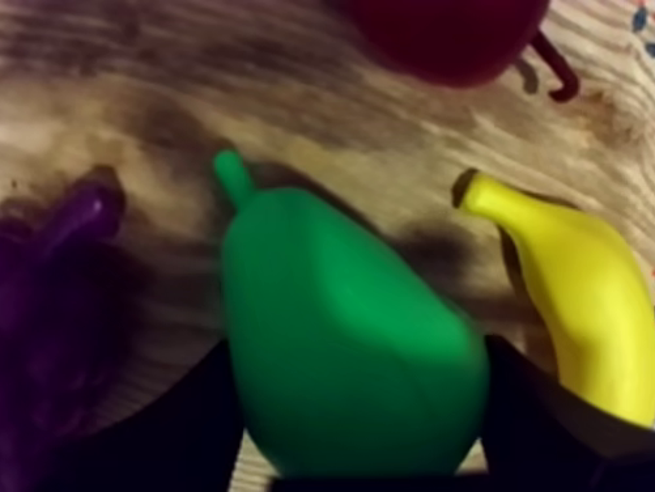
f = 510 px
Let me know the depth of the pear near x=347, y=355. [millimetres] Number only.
100

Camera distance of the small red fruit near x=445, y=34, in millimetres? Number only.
102

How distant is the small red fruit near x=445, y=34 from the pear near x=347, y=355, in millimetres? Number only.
72

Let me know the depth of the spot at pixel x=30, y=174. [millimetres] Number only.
141

